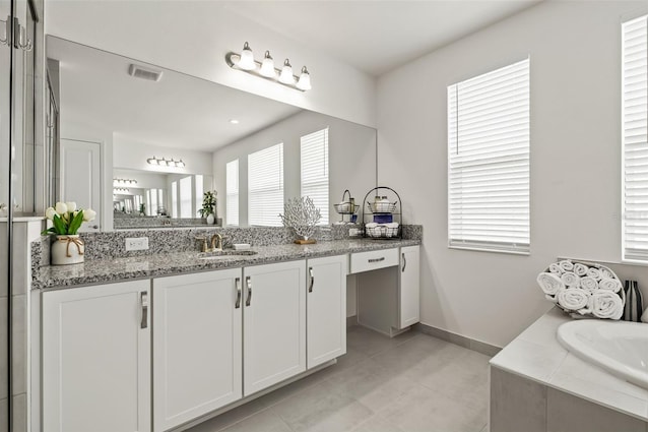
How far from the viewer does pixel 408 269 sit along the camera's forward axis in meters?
2.78

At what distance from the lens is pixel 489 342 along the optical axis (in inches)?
96.1

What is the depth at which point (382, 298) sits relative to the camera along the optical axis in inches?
114

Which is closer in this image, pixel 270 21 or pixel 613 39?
pixel 613 39

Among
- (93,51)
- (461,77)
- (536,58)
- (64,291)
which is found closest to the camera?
(64,291)

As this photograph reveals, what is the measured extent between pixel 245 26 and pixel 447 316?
2.81 metres

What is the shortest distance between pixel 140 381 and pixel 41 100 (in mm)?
1405

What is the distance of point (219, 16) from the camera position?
83.7 inches

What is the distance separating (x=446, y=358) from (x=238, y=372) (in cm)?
161

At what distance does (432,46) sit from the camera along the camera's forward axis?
268cm

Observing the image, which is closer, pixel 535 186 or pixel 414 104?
pixel 535 186

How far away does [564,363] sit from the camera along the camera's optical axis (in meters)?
1.28

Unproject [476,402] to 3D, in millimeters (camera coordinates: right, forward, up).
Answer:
(901, 1835, -1096)

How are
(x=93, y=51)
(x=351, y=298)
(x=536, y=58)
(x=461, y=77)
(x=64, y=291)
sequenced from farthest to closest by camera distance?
(x=351, y=298)
(x=461, y=77)
(x=536, y=58)
(x=93, y=51)
(x=64, y=291)

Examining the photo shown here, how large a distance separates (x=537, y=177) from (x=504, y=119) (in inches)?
20.0

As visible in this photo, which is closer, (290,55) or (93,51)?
(93,51)

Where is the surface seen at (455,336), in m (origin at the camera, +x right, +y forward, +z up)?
(1.12, 2.64, -1.03)

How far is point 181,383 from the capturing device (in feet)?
4.82

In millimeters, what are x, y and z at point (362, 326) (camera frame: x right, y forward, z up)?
(379, 3100, -1103)

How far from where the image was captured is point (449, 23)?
2.38 m

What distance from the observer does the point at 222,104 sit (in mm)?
2232

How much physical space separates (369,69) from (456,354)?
268 centimetres

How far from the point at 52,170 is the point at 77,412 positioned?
1.13 m
